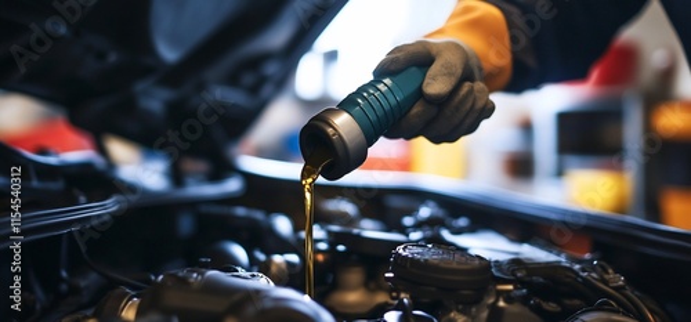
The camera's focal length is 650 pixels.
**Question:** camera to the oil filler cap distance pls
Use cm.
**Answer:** approx. 55.2 centimetres

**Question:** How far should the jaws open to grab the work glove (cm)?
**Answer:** approx. 11.3 centimetres

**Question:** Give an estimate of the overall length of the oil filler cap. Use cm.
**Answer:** approx. 8.6 centimetres

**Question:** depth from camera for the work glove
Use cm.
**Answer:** approx. 67.0 centimetres

